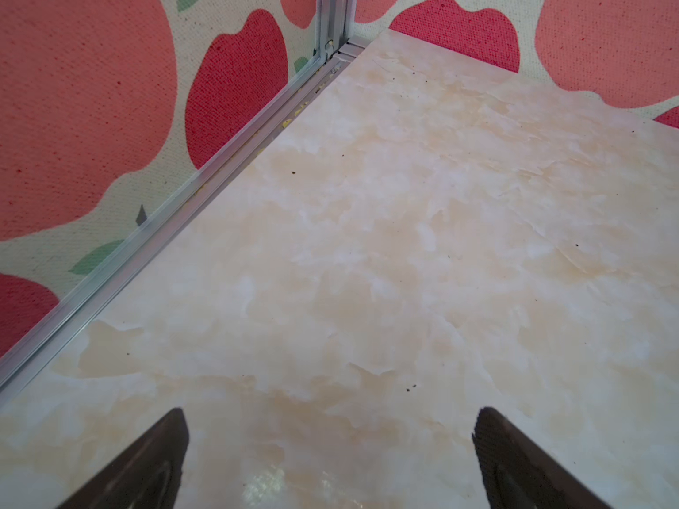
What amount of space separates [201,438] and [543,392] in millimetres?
191

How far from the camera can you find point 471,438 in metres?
0.161

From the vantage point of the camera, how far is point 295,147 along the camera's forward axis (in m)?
0.266

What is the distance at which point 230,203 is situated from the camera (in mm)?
226

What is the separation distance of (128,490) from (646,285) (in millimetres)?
320

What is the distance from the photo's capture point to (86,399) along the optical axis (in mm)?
151

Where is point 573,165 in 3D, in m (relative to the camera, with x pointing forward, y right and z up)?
(0.293, 0.227, 0.081)

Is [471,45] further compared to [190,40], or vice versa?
[471,45]

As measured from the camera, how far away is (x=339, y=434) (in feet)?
0.509

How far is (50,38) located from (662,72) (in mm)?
543

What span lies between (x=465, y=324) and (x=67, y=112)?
0.278m

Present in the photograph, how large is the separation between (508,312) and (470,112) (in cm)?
21.8

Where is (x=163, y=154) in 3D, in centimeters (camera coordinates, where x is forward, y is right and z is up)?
(25.5, -15.4, 8.2)

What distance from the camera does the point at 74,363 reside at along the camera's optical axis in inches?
6.24

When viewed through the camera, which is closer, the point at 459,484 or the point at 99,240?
the point at 459,484

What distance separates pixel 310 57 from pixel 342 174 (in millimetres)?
272

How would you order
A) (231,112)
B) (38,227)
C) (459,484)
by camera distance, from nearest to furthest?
(459,484), (38,227), (231,112)

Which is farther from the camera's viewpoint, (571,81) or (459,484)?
(571,81)

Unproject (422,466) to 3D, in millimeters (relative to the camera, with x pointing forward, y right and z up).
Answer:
(152, 42, -100)

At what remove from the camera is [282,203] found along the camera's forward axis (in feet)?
0.760

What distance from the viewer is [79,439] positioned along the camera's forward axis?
14.2 centimetres

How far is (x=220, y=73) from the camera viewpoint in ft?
0.918

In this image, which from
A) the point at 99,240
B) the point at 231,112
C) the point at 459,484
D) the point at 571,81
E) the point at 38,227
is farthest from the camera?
the point at 571,81
